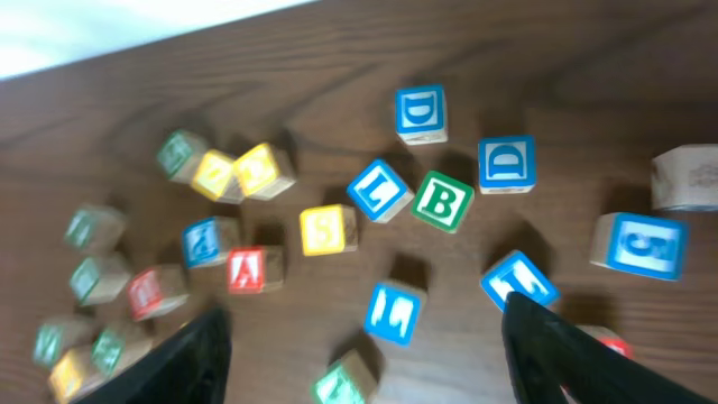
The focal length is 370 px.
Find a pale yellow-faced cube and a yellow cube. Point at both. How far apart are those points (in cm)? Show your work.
Pale yellow-faced cube: pixel (328, 222), depth ≈ 24.6 cm
Yellow cube: pixel (215, 184), depth ≈ 28.1 cm
Difference across the image ≈ 9.4 cm
Depth difference = 28.1 - 24.6 = 3.5 cm
Straight-line distance = √(difference across the image² + depth difference²) = √(9.4² + 3.5²) = 10.0 cm
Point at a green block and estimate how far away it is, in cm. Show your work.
Location: (444, 195)
Edge pixels: (420, 190), (466, 213)
Size in pixels = √((466 - 420)² + (213 - 190)²) = 51 px
True size ≈ 3.1 cm
Depth = focal length · true size / size in pixels = 370 · 3.1 / 51 = 22.5 cm
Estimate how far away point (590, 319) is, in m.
0.21
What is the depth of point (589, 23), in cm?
23.2
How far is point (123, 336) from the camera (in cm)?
30.6
